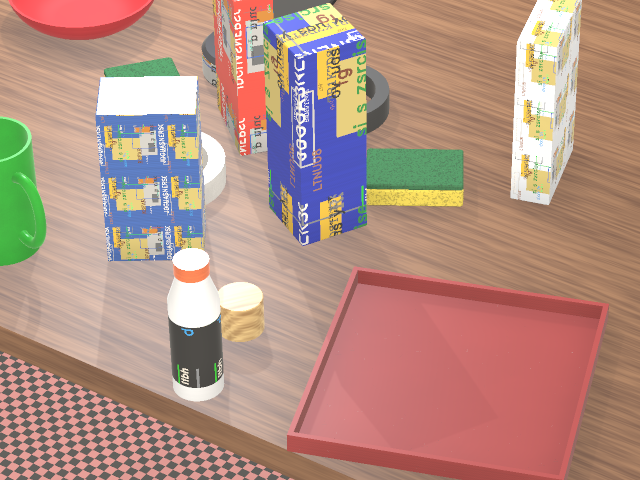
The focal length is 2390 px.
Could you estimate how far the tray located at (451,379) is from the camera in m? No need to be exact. 2.0
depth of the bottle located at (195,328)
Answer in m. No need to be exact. 2.0
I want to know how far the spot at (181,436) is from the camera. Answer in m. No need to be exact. 3.2
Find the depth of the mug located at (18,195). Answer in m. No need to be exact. 2.1
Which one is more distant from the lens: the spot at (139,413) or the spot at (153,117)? spot at (139,413)
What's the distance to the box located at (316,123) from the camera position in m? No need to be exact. 2.1
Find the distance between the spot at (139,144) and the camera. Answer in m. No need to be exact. 2.1
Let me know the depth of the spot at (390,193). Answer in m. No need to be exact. 2.2
